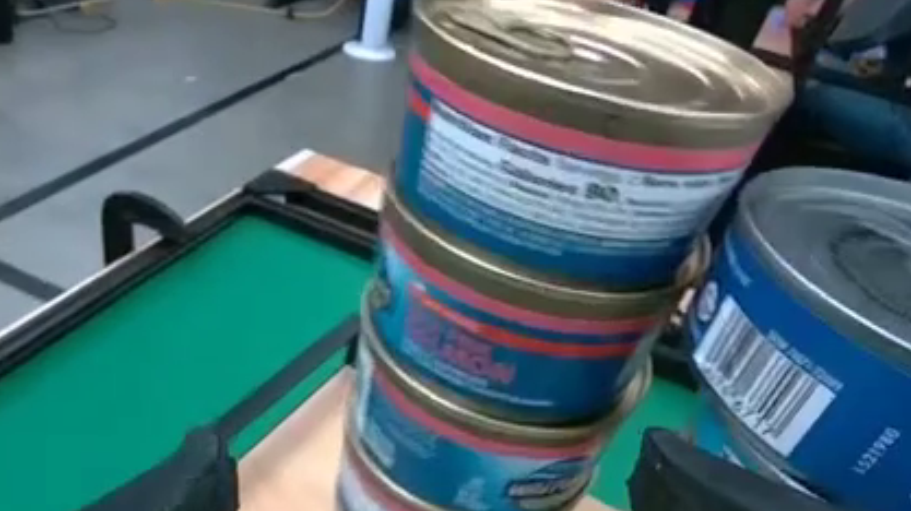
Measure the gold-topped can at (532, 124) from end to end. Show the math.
Actual size ≈ 7.1 cm
Endpoints: (411, 88), (733, 186)
Size in the image = √((733 − 411)² + (186 − 88)²) = 337 px
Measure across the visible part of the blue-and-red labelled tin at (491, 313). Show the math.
Actual size ≈ 7.5 cm
Endpoints: (367, 295), (657, 338)
Size in the image = √((657 − 367)² + (338 − 295)²) = 293 px
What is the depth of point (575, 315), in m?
0.158
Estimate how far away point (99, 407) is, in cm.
53.9
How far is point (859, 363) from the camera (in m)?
0.115
